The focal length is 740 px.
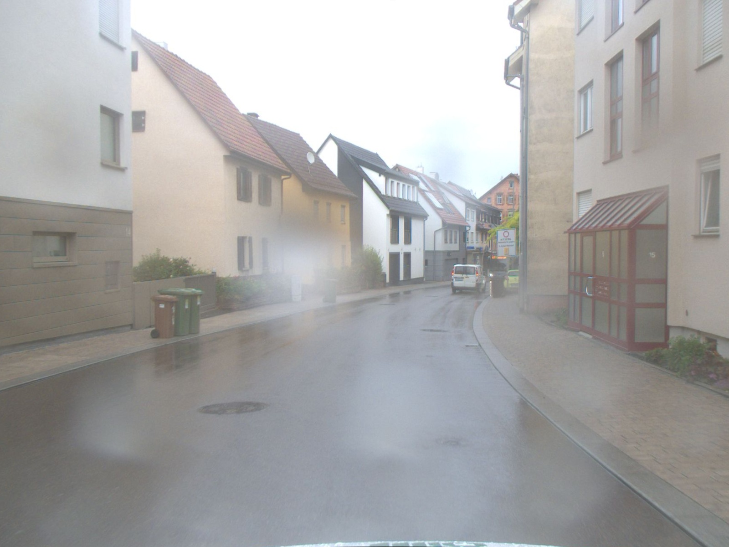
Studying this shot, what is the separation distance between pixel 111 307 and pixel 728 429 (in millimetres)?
14451

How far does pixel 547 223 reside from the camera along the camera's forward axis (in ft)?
85.0

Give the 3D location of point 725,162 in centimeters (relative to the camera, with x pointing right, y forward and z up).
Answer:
(573, 1147, 168)

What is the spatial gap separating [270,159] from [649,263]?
75.7 feet

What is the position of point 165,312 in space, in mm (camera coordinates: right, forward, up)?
(-4537, 16920, -842)

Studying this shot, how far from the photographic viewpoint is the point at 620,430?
7117mm

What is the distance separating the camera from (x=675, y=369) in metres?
10.5

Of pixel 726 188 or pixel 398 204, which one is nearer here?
pixel 726 188

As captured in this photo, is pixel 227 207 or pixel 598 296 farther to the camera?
pixel 227 207

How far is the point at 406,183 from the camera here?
6316cm

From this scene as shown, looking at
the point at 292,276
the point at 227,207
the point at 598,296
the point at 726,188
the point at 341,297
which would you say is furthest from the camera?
the point at 341,297

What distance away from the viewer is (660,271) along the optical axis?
1311 centimetres

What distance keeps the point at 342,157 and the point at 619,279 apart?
146ft

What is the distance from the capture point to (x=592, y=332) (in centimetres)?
1583

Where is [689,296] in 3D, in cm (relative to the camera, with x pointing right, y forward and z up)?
(577, 1288, -39)

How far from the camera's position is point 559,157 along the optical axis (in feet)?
84.5

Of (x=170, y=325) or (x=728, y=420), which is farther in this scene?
(x=170, y=325)

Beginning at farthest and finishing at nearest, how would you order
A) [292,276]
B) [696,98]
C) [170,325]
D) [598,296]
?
[292,276] > [170,325] > [598,296] > [696,98]

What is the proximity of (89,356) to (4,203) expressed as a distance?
3.05 meters

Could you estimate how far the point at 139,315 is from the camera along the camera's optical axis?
1949 cm

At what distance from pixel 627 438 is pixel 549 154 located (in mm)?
20202

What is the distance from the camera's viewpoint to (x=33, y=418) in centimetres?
1421

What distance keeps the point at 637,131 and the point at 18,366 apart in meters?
12.2
